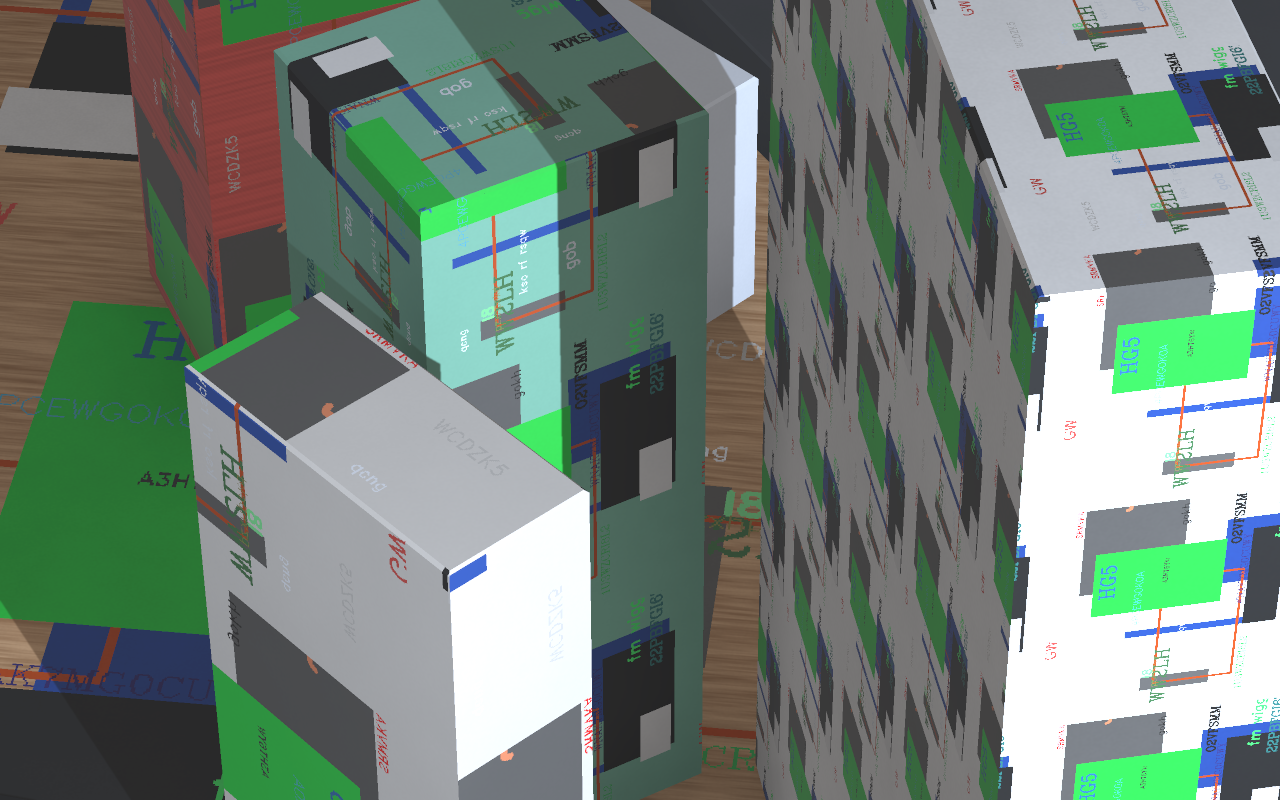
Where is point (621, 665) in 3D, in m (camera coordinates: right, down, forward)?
(-0.004, 0.064, 1.029)

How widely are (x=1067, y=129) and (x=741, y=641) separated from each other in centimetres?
38.7

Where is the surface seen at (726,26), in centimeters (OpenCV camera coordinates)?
(2.5, -11.0, 125.5)

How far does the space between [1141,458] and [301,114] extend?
0.28m

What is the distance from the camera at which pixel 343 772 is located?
930 millimetres

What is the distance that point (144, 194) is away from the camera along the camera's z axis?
3.936 feet

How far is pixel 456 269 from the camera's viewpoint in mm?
921

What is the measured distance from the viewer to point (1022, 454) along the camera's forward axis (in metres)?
0.73

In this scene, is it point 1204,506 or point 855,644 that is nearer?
point 1204,506

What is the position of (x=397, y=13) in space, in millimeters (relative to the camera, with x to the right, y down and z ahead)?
(-55, -87, 961)

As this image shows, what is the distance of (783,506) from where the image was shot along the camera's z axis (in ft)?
3.23

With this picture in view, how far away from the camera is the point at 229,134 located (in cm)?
110.9

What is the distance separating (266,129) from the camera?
111.3 centimetres

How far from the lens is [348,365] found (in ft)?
2.95

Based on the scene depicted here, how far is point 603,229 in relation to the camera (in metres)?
0.94

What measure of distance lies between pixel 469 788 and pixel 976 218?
210 mm

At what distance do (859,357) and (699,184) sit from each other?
9.2 centimetres

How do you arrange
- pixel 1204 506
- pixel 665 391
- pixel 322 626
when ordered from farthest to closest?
pixel 665 391 → pixel 322 626 → pixel 1204 506

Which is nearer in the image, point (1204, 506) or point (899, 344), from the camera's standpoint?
point (1204, 506)

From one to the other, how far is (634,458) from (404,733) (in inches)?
4.60

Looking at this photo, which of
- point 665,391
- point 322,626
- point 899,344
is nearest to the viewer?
point 899,344

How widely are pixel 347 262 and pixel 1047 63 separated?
24.6 cm
